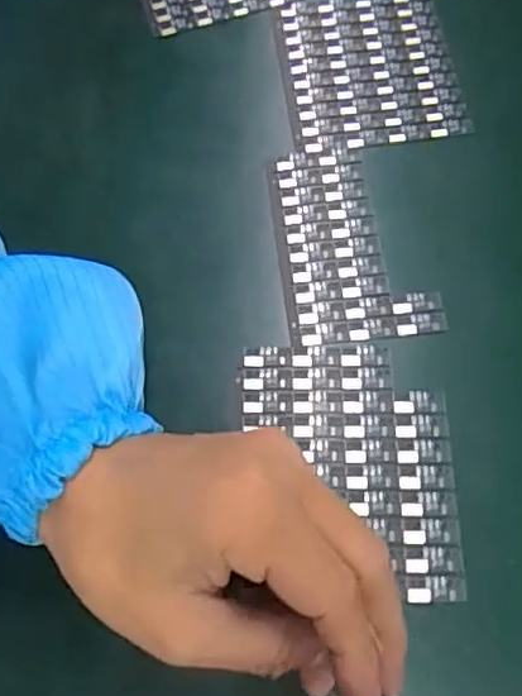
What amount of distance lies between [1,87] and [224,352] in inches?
7.65

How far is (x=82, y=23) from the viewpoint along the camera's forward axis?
39.8 cm

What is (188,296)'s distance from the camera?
0.324 metres

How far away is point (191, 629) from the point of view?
213 millimetres

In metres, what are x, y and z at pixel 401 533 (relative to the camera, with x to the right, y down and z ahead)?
(0.052, 0.069, 0.274)

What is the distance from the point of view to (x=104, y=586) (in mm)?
215

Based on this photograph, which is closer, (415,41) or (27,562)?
(27,562)

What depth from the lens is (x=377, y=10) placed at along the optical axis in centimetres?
38.7

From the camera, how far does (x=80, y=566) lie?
0.219m

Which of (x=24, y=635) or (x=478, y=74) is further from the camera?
(x=478, y=74)

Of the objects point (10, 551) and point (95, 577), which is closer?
point (95, 577)

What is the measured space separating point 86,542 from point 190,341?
4.53 inches

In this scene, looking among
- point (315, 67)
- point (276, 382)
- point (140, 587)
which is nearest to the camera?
point (140, 587)

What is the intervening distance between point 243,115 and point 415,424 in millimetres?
180

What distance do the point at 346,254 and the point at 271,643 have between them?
0.560ft

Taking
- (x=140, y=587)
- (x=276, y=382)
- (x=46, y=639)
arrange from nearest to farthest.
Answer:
(x=140, y=587) → (x=46, y=639) → (x=276, y=382)

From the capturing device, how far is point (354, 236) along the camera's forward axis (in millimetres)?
328

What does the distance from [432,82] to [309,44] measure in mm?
68

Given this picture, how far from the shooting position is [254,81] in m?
0.377

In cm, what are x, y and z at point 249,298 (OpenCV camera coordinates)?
(-0.5, -2.2, 32.0)

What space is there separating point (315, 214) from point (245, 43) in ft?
0.391

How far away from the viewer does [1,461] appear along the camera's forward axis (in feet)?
0.739

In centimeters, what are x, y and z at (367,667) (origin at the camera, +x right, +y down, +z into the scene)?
(3.0, 9.2, 21.3)
